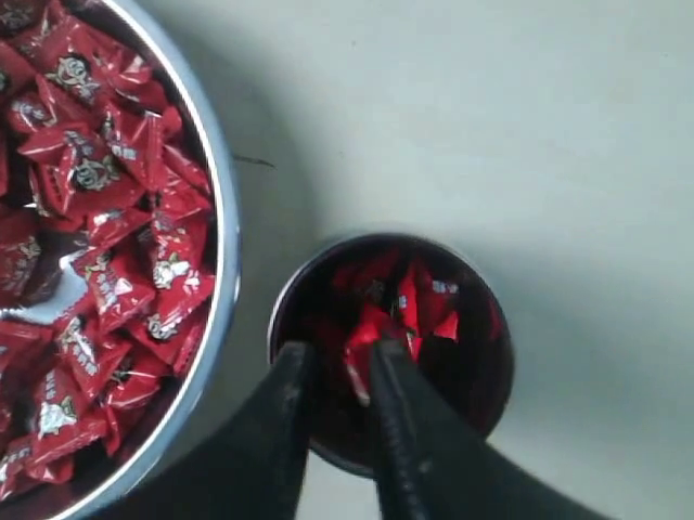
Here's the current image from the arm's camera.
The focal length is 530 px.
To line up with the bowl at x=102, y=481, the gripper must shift left.
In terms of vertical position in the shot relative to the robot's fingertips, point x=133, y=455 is further down.
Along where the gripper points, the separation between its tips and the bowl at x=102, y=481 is 45 mm.
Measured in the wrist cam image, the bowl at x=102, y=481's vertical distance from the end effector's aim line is 73 mm down.
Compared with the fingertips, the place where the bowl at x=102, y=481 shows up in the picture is lower.
